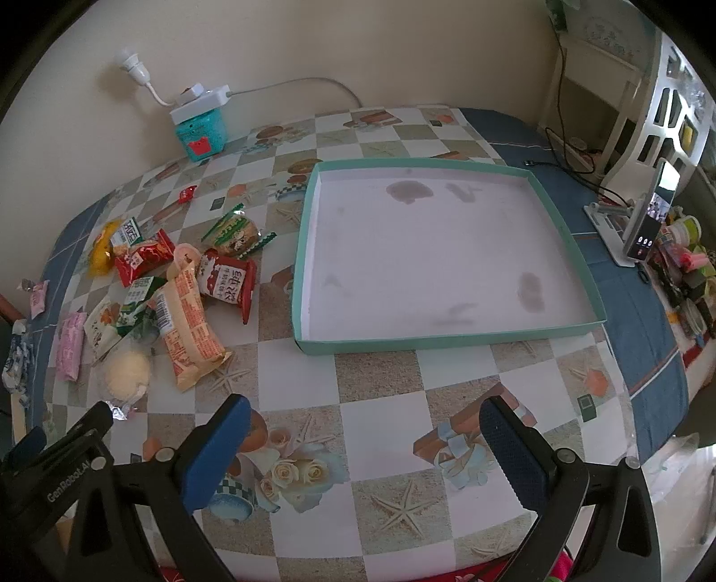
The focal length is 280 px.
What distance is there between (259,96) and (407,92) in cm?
29.2

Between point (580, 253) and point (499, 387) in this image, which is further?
point (580, 253)

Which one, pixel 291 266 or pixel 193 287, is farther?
pixel 291 266

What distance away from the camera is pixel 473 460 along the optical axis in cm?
17.3

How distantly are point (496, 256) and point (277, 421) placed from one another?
0.257 meters

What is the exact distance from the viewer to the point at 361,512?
0.161m

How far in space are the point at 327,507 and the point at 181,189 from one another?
0.488 meters

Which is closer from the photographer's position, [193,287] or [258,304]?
[193,287]

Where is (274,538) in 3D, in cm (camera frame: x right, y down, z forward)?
(-6.7, 16.9, 15.0)

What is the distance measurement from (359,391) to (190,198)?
366mm

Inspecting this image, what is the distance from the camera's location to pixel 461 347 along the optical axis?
21.9cm

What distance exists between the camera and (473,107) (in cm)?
44.8

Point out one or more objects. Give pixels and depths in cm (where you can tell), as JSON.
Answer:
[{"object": "stand", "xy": [610, 233]}, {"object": "shallow green-rimmed tray", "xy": [452, 342], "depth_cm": 20.9}]

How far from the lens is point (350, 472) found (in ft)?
0.581

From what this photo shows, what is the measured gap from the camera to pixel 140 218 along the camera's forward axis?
0.335 metres

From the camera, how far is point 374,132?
15.05 inches

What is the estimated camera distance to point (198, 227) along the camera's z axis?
304 millimetres

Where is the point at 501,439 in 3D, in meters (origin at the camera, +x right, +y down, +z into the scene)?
(0.050, 0.045, 0.083)
